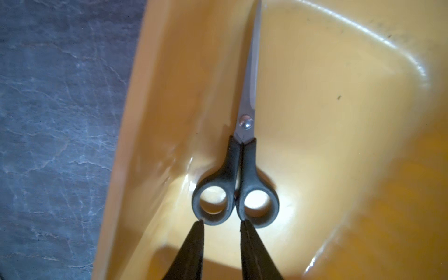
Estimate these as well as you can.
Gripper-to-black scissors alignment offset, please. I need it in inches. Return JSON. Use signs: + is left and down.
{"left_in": -0.5, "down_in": -1.3}

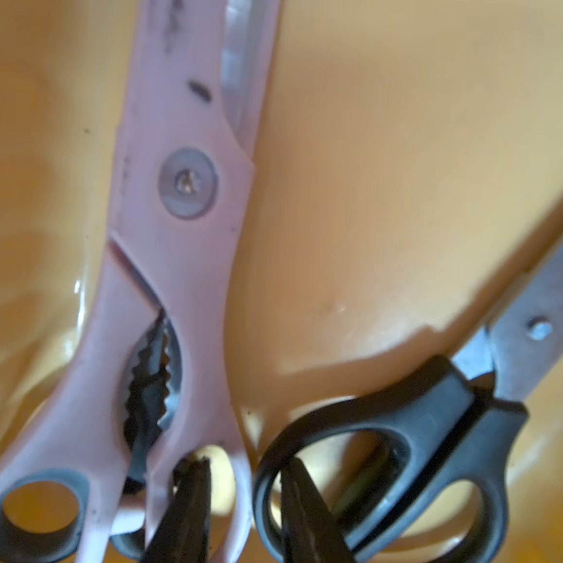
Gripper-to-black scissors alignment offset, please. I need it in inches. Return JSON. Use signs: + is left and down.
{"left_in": -2.0, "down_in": -0.9}

